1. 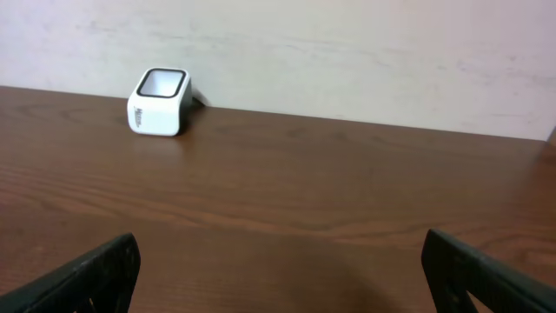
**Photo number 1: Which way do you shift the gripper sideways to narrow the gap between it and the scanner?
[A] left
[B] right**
[A]

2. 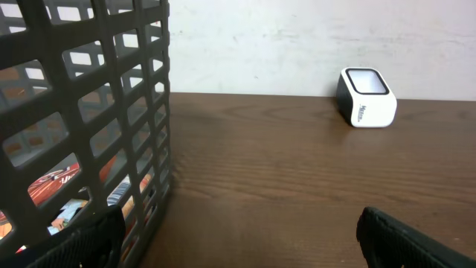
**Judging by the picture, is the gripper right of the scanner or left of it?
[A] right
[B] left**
[B]

